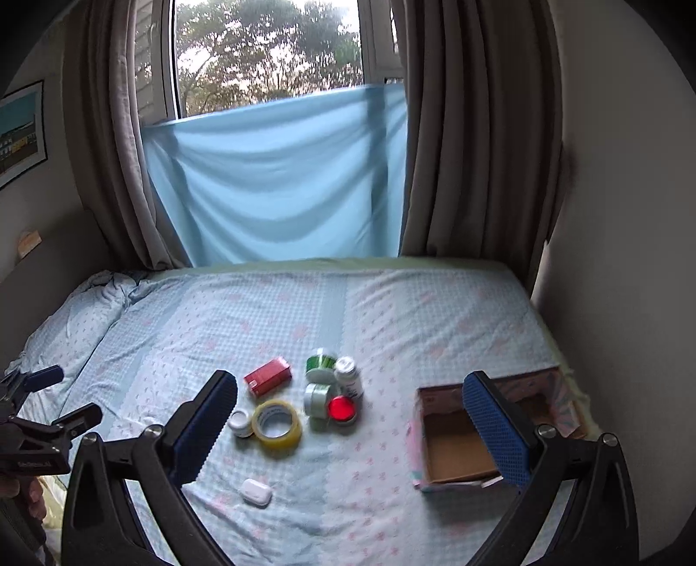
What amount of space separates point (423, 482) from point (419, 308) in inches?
18.90

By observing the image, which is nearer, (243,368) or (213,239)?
(243,368)

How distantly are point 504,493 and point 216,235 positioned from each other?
143.8 cm

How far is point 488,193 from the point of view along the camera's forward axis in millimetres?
803

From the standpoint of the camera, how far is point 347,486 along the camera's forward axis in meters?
0.391

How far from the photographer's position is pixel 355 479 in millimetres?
402

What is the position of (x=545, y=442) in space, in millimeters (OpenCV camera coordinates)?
(63, 46, 58)

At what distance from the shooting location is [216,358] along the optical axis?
63.9 centimetres

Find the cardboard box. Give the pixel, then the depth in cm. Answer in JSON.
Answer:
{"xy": [453, 440], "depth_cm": 43.1}

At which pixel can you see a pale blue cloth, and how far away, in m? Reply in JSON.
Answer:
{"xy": [279, 183], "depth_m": 1.023}

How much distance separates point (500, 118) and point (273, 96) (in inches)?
33.59

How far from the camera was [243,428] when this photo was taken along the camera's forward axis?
1.486 ft

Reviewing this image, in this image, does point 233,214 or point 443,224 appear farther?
point 233,214

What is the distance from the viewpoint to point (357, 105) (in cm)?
81.1

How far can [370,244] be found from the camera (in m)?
1.178

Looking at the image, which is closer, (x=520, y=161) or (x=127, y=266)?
(x=520, y=161)

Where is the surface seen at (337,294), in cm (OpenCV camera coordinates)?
(-3.2, -1.0, 80.1)

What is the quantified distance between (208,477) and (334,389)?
1.119 ft

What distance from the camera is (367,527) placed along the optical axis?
324 mm
